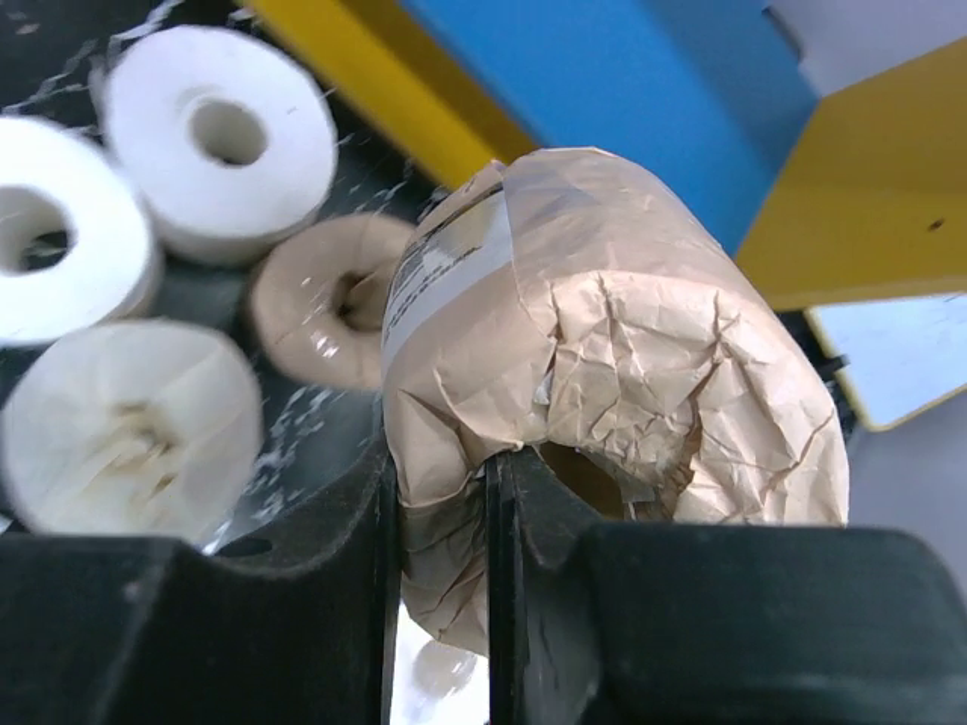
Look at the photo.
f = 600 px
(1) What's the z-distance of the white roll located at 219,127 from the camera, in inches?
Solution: Approximately 12.4 in
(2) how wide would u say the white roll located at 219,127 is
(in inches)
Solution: Approximately 4.2 in
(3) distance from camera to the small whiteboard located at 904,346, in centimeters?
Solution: Approximately 62.5 cm
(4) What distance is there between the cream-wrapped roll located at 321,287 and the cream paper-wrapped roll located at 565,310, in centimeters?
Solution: Approximately 23.6 cm
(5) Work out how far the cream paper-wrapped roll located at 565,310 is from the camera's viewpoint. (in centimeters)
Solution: Approximately 10.4 cm
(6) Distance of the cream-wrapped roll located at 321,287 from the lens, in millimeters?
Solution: Approximately 315 mm
